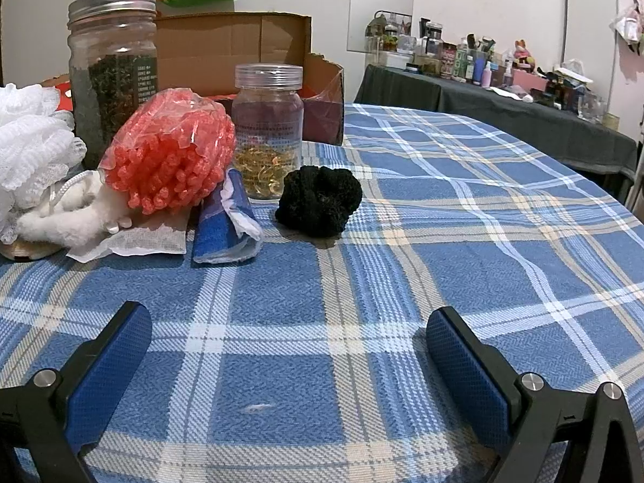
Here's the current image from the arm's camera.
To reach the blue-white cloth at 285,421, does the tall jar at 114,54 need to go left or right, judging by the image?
right
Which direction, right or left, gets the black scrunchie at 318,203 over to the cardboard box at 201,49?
left
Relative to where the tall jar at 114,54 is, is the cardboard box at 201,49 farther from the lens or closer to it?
farther
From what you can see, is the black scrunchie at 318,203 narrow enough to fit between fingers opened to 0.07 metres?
yes
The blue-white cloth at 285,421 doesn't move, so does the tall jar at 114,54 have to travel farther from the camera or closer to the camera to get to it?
closer
